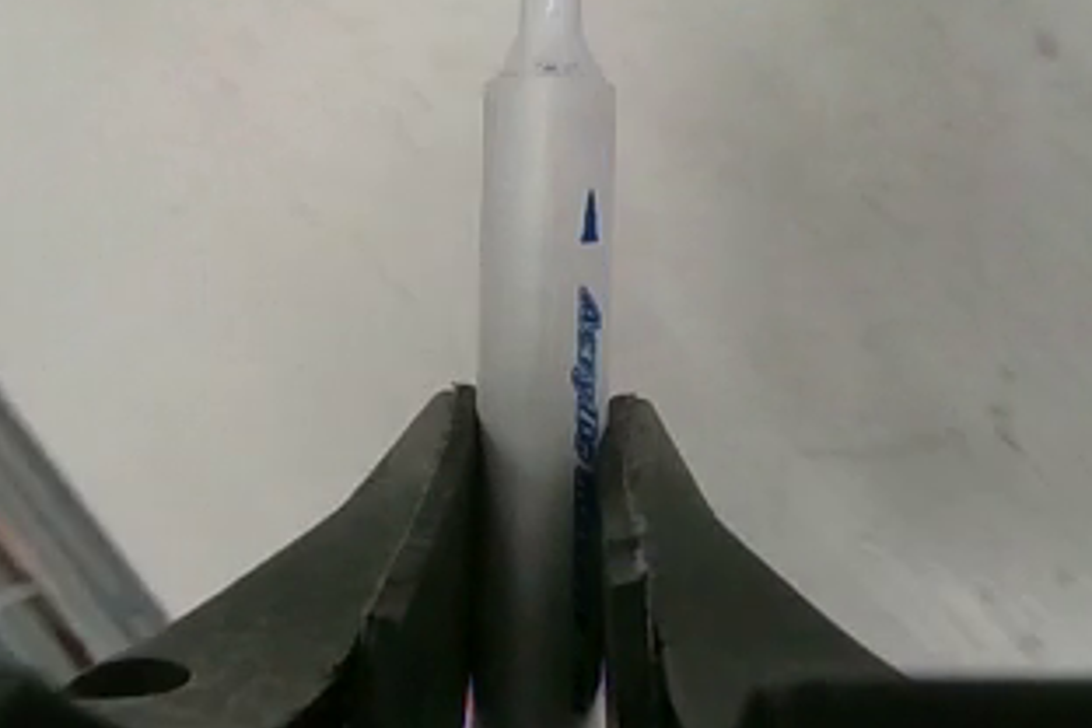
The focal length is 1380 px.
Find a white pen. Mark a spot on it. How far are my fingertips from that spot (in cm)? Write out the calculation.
Where the fingertips would meet: at (544, 432), depth ≈ 14.9 cm
White pen: at (551, 103), depth ≈ 12.9 cm
Ahead = object depth - fingertip depth = 12.9 - 14.9 = -2.0 cm
Right of the fingertips ≈ 0.1 cm
Down from the fingertips ≈ -3.3 cm
Distance = √(ahead² + right² + down²) = √((-2.0)² + 0.1² + (-3.3)²) = 3.9 cm
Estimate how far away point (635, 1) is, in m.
0.228
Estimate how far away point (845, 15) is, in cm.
21.3
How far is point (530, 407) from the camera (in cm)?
12.9
